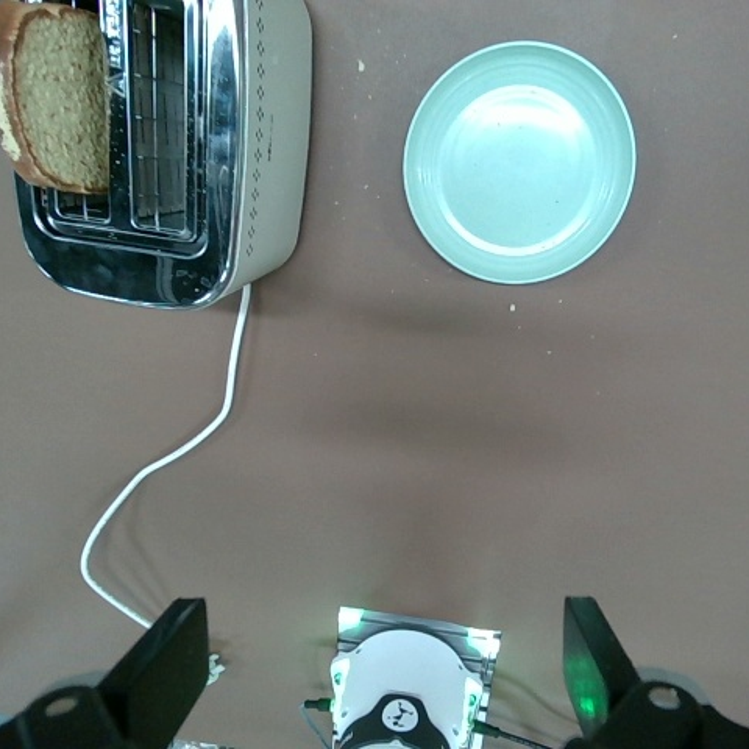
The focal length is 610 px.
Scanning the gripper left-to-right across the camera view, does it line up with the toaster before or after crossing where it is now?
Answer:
before
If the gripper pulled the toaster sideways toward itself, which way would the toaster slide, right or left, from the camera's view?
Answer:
right
